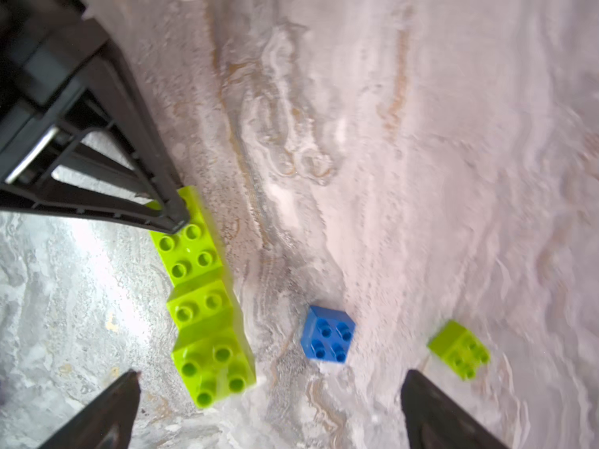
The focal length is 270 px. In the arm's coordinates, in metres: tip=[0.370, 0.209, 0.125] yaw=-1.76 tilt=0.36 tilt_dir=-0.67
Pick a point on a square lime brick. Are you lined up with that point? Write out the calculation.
Square lime brick: at (214, 360)
Going straight down, the gripper lands at: (243, 281)
Error right in the image ≈ -0.020 m
Error up in the image ≈ -0.009 m
Image right, in the arm's axes = (cos(yaw), sin(yaw)) = (cos(-1.76), sin(-1.76)) = (-0.188, -0.982)
Image up, in the arm's axes = (-sin(yaw), cos(yaw)) = (0.982, -0.188)
Move = error right × image right + error up × image up = -0.020 × (-0.188, -0.982) + (-0.009) × (0.982, -0.188) = (-0.005, 0.021) m
Goal = tip + move = (0.370, 0.209) + (-0.005, 0.021) = (0.365, 0.230) m
Distance to move = √((-0.005)² + 0.021²) = 0.022 m
Lined up (within 0.02 m)? 0.022 ≥ 0.02, so no
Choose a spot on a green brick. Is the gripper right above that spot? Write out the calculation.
Green brick: at (455, 344)
Going straight down, the gripper lands at: (243, 281)
Error right in the image ≈ 0.169 m
Error up in the image ≈ -0.049 m
Image right, in the arm's axes = (cos(yaw), sin(yaw)) = (cos(-1.76), sin(-1.76)) = (-0.188, -0.982)
Image up, in the arm's axes = (-sin(yaw), cos(yaw)) = (0.982, -0.188)
Move = error right × image right + error up × image up = 0.169 × (-0.188, -0.982) + (-0.049) × (0.982, -0.188) = (-0.080, -0.157) m
Goal = tip + move = (0.370, 0.209) + (-0.080, -0.157) = (0.290, 0.052) m
Distance to move = √((-0.080)² + (-0.157)²) = 0.176 m
Lined up (within 0.02 m)? 0.176 ≥ 0.02, so no
